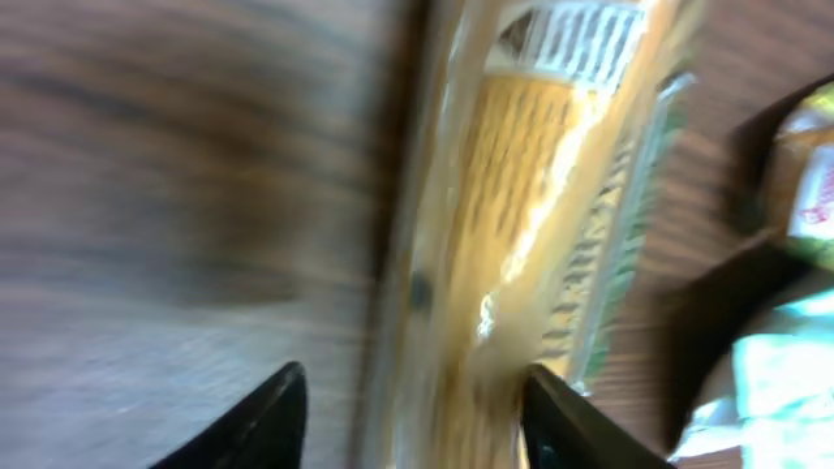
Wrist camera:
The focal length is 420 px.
Prompt: How far ahead of your fingertips is the white printed label seen at <812, 219>, counting only the way the gripper faces? Round it.
Response: 6 cm.

Prompt: Do we move right or left to line up with the white printed label seen at <812, 219>?
Response: Right.

Prompt: How much up or down, in gripper terms, separates the jaws' aim from the white printed label seen at <812, 219>? Round it.
Response: Up 2 cm.

